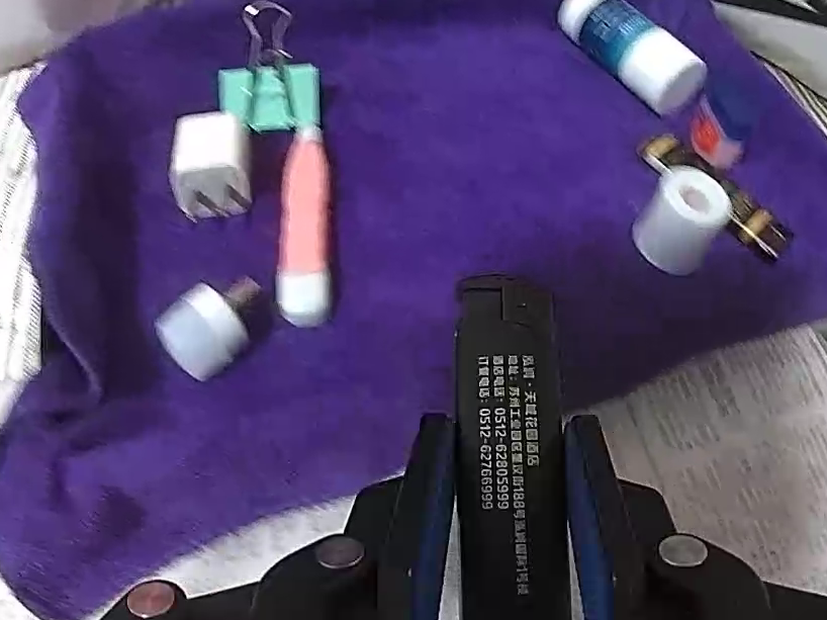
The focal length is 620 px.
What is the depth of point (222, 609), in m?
0.068
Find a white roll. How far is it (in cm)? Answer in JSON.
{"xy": [687, 209], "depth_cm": 22.1}
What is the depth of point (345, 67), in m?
0.273
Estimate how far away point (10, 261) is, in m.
0.189
